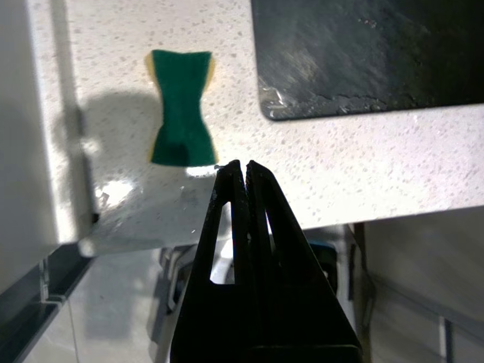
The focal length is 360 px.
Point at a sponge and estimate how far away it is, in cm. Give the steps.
Position in the image: (180, 70)
Opposite edges: (179, 52), (183, 166)
Apparent size = sqrt((183 - 179)^2 + (166 - 52)^2) = 114 px
Physical size ≈ 9.8 cm
Distance from the camera = focal length * physical size / apparent size = 360 * 9.8 / 114 = 30.9 cm
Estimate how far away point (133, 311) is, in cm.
118.2
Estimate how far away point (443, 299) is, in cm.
82.0
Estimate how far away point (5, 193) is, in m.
0.19
